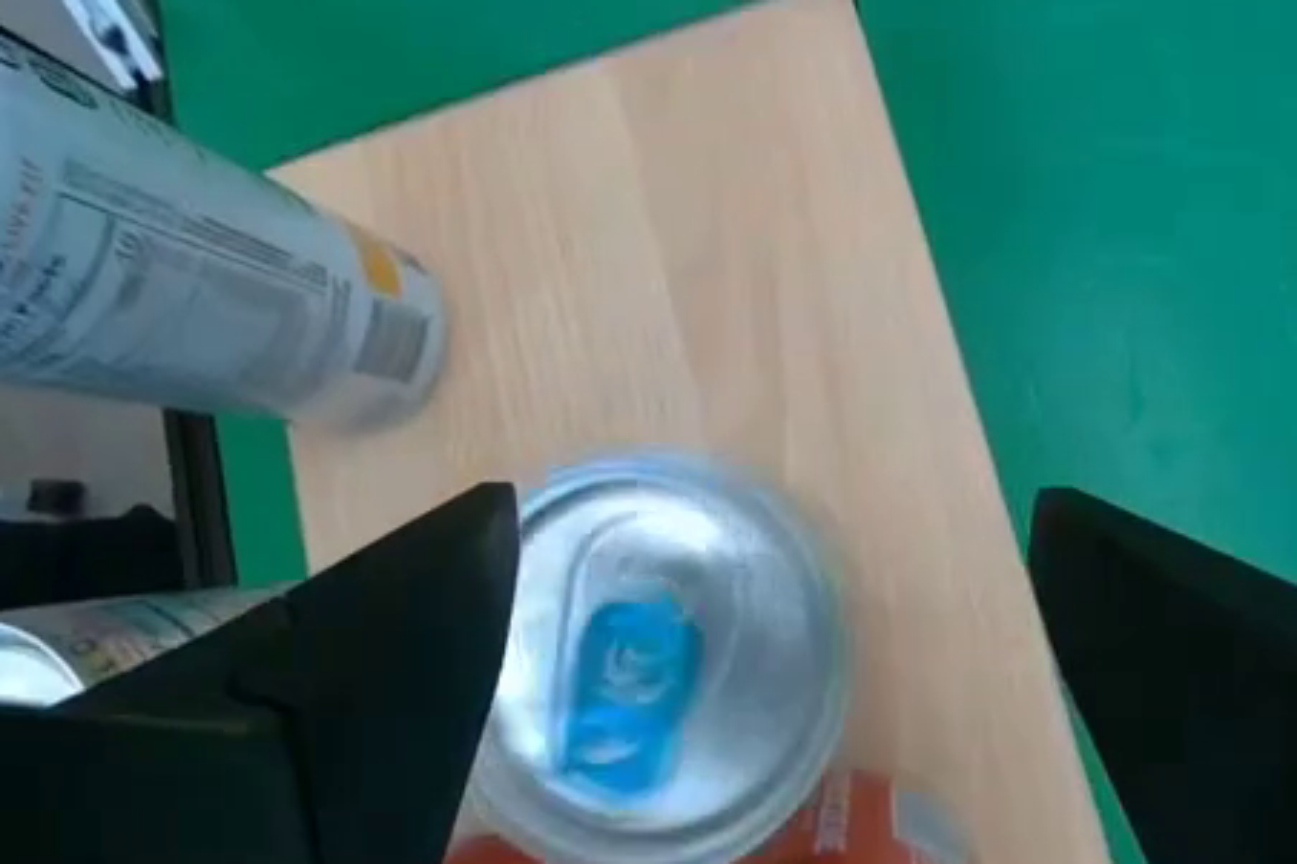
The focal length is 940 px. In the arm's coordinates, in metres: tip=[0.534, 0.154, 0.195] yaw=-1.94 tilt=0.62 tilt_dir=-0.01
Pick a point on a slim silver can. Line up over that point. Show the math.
Slim silver can: pixel (15, 236)
Going straight down, the gripper lands at: (861, 551)
Gap right in the picture ≈ -0.115 m
Gap up in the picture ≈ 0.043 m
Picture right, in the arm's axes = (cos(yaw), sin(yaw)) = (cos(-1.94), sin(-1.94)) = (-0.361, -0.933)
Picture up, in the arm's axes = (-sin(yaw), cos(yaw)) = (0.933, -0.361)
Move = gap right × picture right + gap up × picture up = -0.115 × (-0.361, -0.933) + 0.043 × (0.933, -0.361) = (0.082, 0.092) m
Target = tip + move = (0.534, 0.154) + (0.082, 0.092) = (0.616, 0.246) m
Length of the move = √(0.082² + 0.092²) = 0.123 m
Lined up before the move (within 0.02 m)? 0.123 ≥ 0.02, so no
